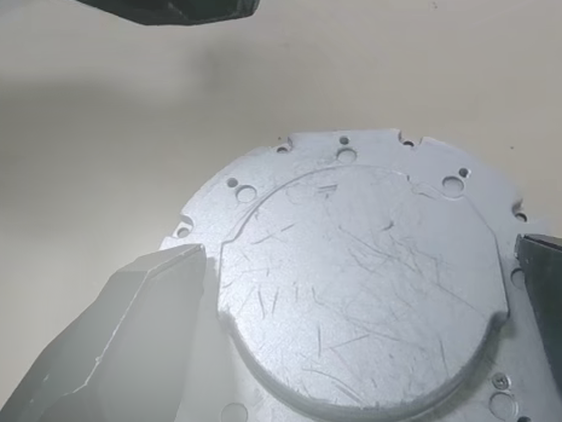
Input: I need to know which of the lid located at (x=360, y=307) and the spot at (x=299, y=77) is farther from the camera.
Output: spot at (x=299, y=77)
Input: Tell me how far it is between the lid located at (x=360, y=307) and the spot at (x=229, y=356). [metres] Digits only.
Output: 0.026
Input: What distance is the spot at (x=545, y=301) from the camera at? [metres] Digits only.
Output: 0.085
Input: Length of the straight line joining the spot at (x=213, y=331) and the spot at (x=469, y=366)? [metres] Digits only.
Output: 0.047
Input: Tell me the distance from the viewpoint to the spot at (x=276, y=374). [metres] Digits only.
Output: 0.084
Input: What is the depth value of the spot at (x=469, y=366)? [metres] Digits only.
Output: 0.082
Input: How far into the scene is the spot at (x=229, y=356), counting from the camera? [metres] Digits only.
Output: 0.091
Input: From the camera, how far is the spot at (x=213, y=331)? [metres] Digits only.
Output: 0.093
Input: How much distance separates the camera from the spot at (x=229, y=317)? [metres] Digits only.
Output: 0.092
